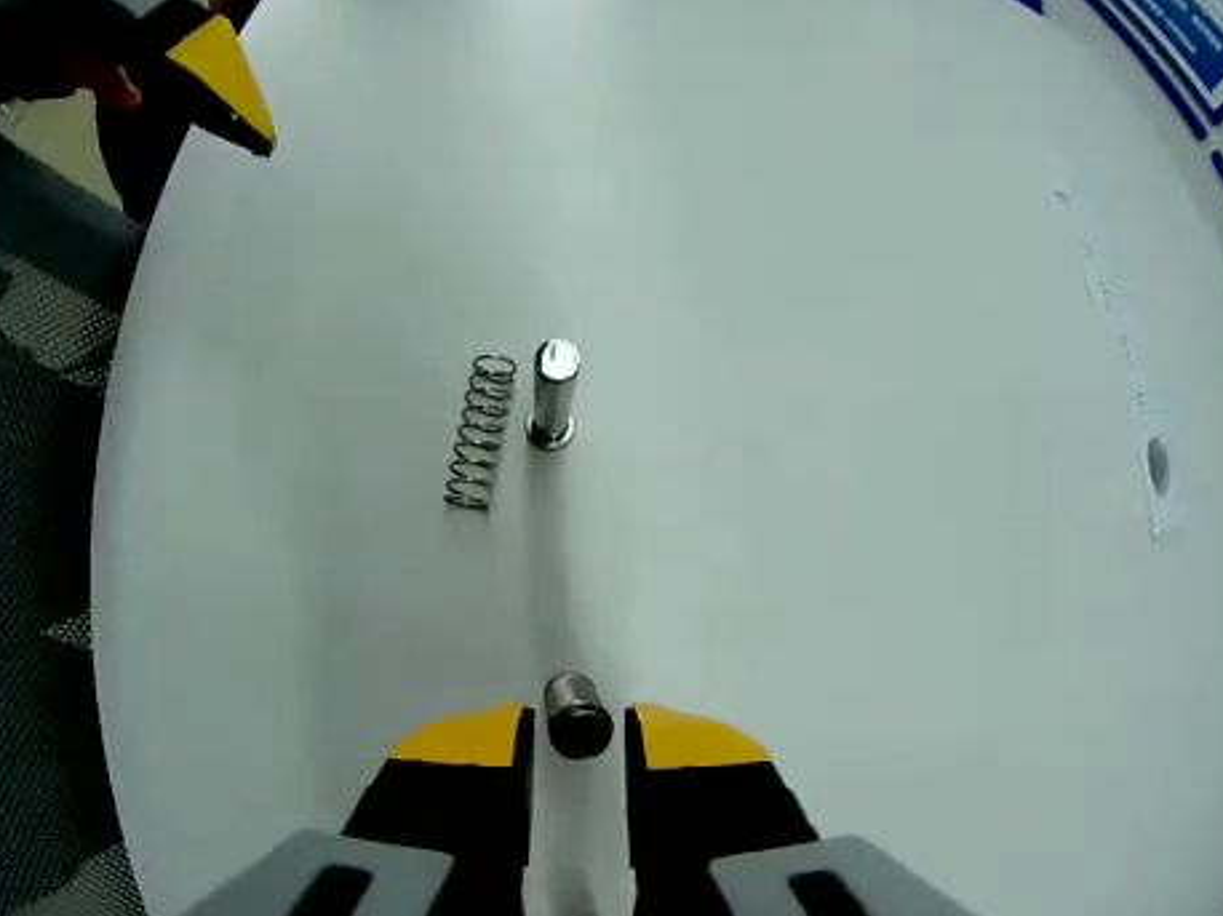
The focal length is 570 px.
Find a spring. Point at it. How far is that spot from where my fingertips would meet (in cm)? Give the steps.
Where the fingertips would meet: pixel (598, 702), depth ≈ 12.5 cm
Spring: pixel (473, 466), depth ≈ 18.6 cm
Ahead = object depth − fingertip depth = 18.6 − 12.5 = 6.1 cm
Right of the fingertips ≈ -4.0 cm
Down from the fingertips ≈ -5.5 cm
Total distance = √(ahead² + right² + down²) = √(6.1² + (-4.0)² + (-5.5)²) = 9.1 cm
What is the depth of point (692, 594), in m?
0.18
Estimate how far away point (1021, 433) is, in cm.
21.3
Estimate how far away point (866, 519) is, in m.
0.19
